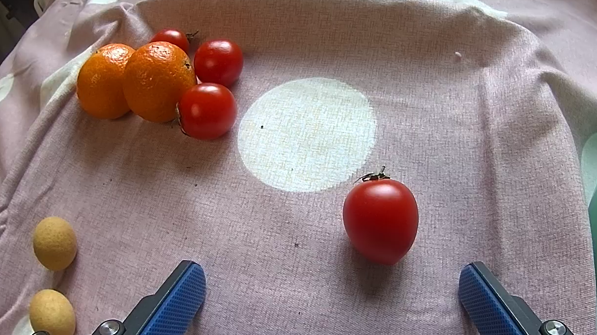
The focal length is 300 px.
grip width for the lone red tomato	29 mm.
